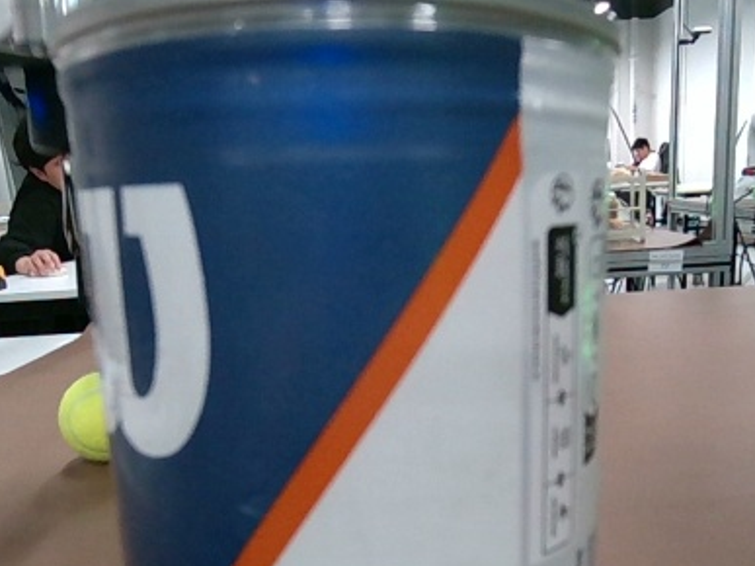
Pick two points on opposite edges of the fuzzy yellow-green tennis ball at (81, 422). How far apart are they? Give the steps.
True size ≈ 6.0 cm
Endpoints: (76, 381), (87, 458)
Size in the image = √((87 − 76)² + (458 − 381)²) = 78 px
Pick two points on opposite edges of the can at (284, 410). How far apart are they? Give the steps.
True size ≈ 6.4 cm
Endpoints: (108, 410), (596, 410)
Size in the image = 596 − 108 = 488 px
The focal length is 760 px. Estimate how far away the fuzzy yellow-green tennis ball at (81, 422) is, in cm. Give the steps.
Depth = focal length × true size ÷ size in the image = 760 × 6.0 ÷ 78 = 58.5 cm
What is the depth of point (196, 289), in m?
0.084
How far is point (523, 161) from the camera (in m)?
0.084
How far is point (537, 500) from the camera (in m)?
0.094
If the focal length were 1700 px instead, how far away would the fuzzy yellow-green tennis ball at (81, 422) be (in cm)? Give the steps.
Depth = focal length × true size ÷ size in the image = 1700 × 6.0 ÷ 78 = 130.8 cm
